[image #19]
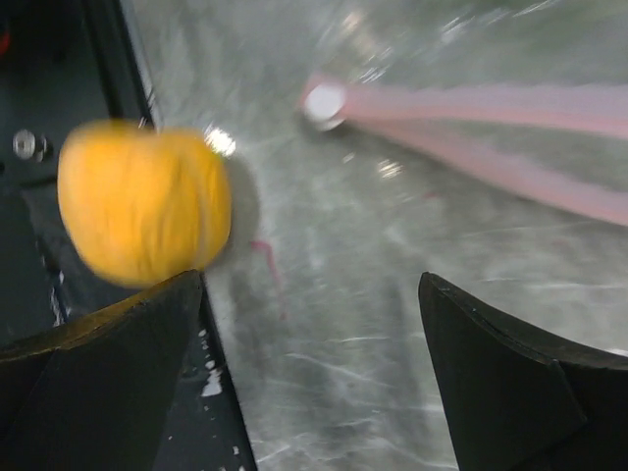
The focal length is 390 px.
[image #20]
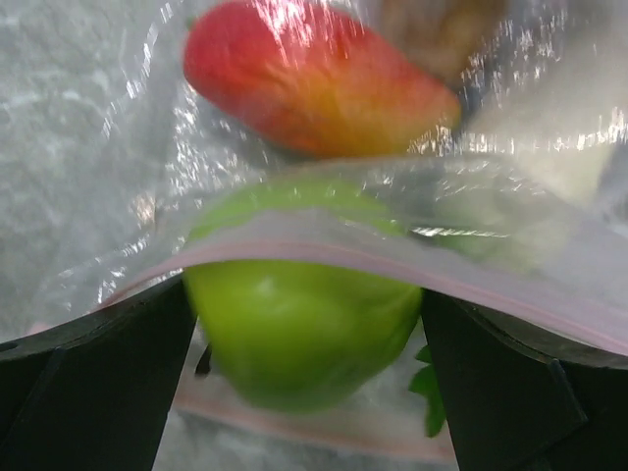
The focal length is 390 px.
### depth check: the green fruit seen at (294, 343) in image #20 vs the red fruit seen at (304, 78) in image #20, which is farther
the red fruit

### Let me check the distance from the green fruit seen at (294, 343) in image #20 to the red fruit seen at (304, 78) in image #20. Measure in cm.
9.4 cm

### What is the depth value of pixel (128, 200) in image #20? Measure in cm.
17.8 cm

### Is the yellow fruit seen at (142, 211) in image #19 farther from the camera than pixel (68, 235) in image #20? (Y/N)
N

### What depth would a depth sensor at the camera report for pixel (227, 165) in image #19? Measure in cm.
18.2 cm

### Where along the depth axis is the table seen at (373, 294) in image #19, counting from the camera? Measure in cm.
18.6 cm

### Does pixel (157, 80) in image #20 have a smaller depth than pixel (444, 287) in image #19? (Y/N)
N

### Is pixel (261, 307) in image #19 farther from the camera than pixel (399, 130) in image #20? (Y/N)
Y

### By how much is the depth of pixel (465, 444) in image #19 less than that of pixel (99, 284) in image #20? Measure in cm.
7.0 cm

